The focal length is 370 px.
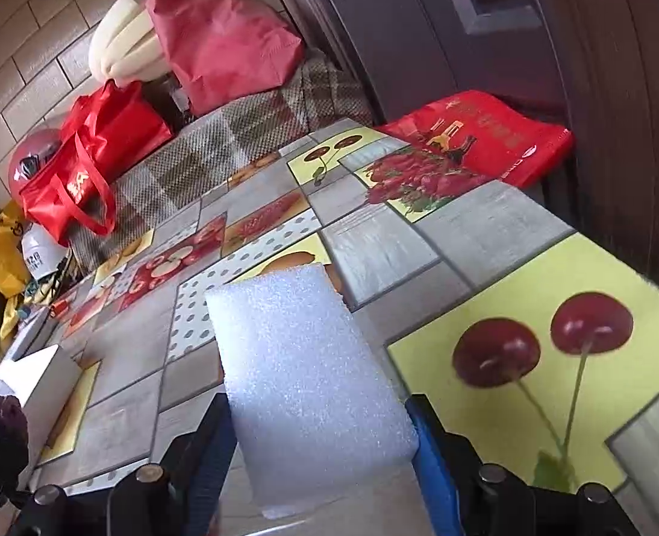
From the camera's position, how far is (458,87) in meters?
0.677

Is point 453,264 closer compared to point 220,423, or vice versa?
point 220,423

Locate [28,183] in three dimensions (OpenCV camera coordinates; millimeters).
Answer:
(-713, -225, 657)

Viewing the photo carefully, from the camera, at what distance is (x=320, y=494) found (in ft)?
0.286

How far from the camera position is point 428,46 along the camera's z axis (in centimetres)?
64.3

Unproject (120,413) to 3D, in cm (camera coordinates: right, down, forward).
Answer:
(-16.2, 10.9, 23.7)

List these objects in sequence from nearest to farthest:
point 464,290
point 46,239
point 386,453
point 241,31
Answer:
1. point 386,453
2. point 464,290
3. point 241,31
4. point 46,239

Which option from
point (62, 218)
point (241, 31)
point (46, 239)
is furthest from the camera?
point (46, 239)

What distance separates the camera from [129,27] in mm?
594

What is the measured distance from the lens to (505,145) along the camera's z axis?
0.503m

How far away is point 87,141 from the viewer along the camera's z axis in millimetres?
635

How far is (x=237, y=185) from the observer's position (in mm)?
565

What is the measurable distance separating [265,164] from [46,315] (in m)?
0.471

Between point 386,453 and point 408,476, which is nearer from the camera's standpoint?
point 386,453

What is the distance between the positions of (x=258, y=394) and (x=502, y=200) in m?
0.196

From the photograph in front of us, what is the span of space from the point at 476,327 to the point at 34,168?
103.0cm

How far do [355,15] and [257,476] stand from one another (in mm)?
751

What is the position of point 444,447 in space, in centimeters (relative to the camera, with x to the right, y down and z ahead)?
(3.0, 4.5, 8.4)

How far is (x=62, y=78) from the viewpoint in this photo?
80.1 centimetres

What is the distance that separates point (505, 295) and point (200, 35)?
72.1 centimetres

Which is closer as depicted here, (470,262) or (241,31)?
(470,262)

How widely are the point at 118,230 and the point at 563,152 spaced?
85.8 cm

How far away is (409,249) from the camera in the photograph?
9.10 inches
